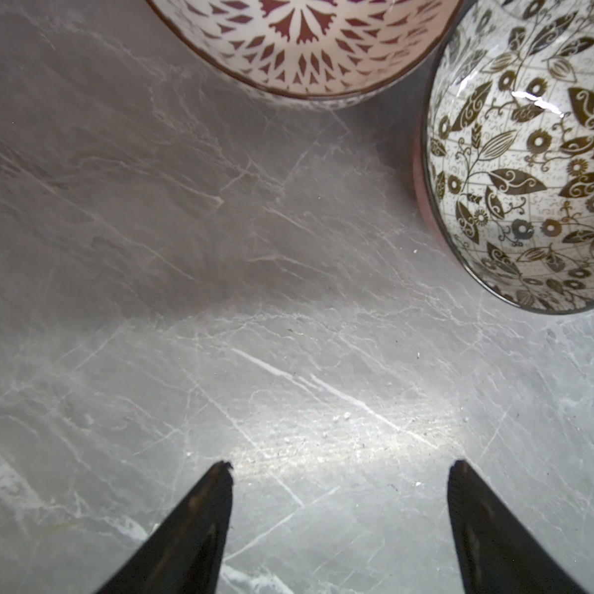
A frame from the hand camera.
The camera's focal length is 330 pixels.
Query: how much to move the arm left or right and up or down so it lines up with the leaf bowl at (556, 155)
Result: 4.3 inches to the right and 2.7 inches up, roughly.
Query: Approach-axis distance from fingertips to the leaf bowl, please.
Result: 4.6 inches in the pointing direction.
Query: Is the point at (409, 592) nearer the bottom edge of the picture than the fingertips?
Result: Yes.
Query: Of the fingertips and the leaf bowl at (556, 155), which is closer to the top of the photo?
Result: The leaf bowl at (556, 155) is closer to the top edge than the fingertips.
